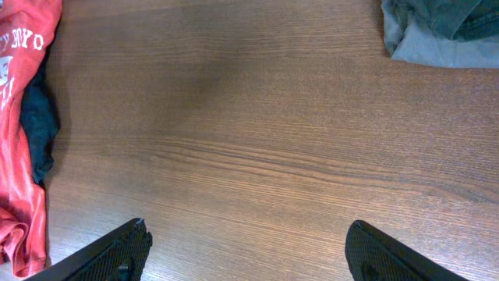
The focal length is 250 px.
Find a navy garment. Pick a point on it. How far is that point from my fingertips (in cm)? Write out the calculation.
Where the fingertips would meet: pixel (246, 232), depth ≈ 9.5 cm
Navy garment: pixel (39, 112), depth ≈ 47.5 cm
Ahead = object depth - fingertip depth = 47.5 - 9.5 = 38.0 cm
Right of the fingertips ≈ -39.4 cm
Down from the fingertips ≈ -8.8 cm
Total distance = sqrt(ahead^2 + right^2 + down^2) = sqrt(38.0^2 + (-39.4)^2 + (-8.8)^2) = 55.4 cm
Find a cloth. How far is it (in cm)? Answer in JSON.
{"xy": [30, 16], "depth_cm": 52.2}
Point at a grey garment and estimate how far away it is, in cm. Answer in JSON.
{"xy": [415, 45], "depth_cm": 29.0}
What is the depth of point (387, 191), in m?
0.298
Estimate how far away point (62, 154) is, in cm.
46.8
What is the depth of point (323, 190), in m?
0.320
